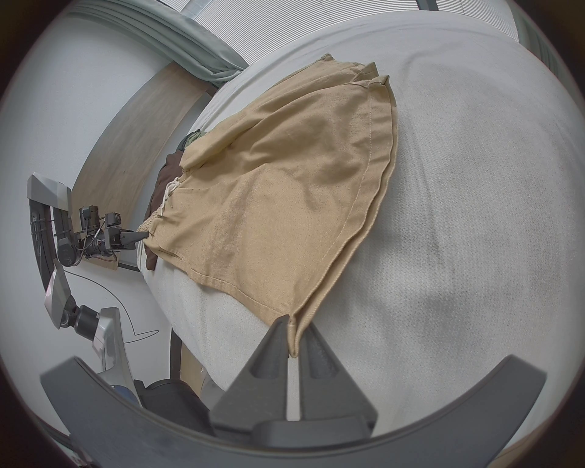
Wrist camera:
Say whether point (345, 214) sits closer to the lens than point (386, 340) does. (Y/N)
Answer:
N
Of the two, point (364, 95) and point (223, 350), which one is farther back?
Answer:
Point (223, 350)
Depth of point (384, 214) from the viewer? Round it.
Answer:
10 cm
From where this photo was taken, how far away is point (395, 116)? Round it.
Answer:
10 cm
